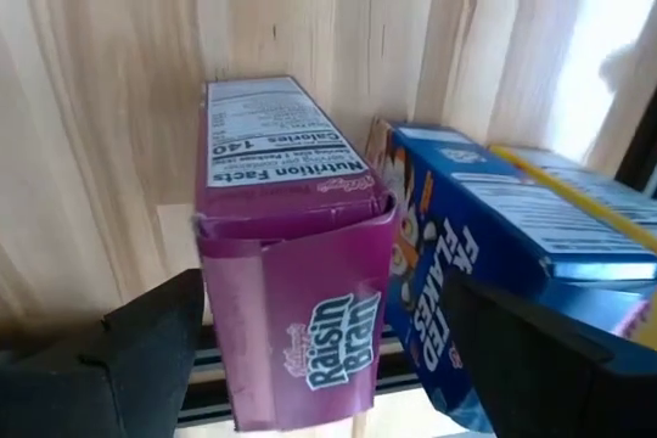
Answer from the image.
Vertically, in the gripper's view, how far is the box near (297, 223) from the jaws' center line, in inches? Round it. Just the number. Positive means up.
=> 1
